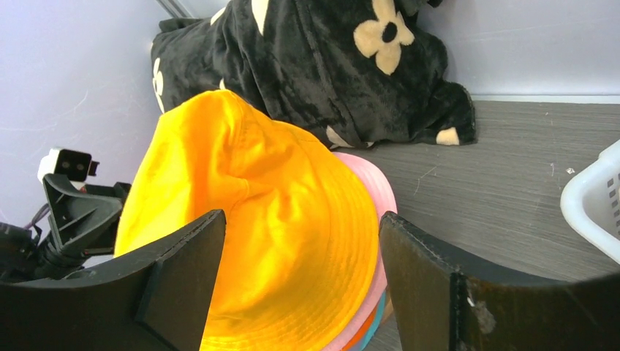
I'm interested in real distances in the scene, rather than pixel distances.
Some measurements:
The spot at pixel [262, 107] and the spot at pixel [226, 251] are 33.1 centimeters apart.
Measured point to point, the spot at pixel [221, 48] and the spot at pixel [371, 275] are 42.4 centimeters apart.
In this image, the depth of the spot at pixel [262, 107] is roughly 49.7 centimeters.
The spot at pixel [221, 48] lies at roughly 50.6 centimeters from the camera.
